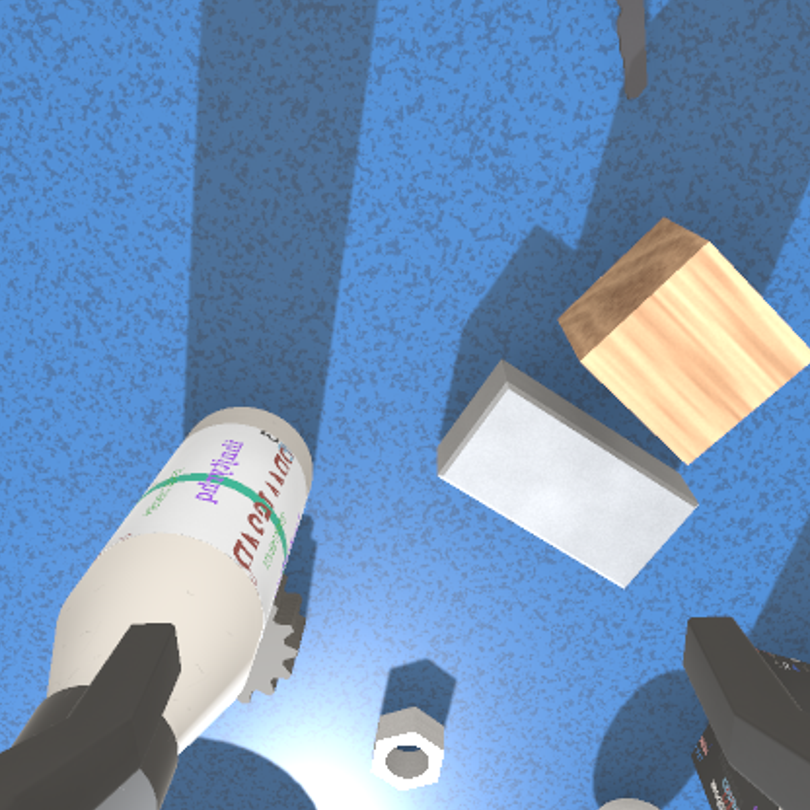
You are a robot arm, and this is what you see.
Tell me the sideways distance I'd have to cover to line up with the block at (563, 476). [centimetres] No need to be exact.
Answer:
4 to the right
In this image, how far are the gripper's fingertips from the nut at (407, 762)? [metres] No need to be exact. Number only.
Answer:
0.21
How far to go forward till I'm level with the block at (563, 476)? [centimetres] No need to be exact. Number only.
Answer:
12
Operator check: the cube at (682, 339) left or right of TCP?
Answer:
right
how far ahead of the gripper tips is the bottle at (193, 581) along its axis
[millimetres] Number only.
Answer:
43
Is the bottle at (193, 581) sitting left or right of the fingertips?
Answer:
left
